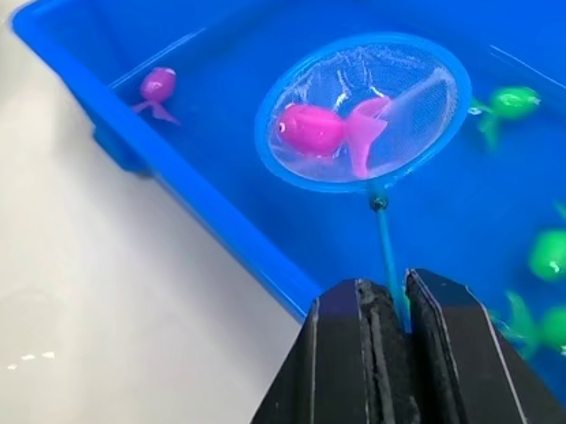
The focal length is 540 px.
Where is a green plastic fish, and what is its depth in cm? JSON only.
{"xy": [513, 104], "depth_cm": 26.2}
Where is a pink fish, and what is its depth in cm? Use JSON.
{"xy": [158, 85], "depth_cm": 29.4}
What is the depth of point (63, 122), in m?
0.314
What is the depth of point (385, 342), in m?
0.072
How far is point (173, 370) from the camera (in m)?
0.241
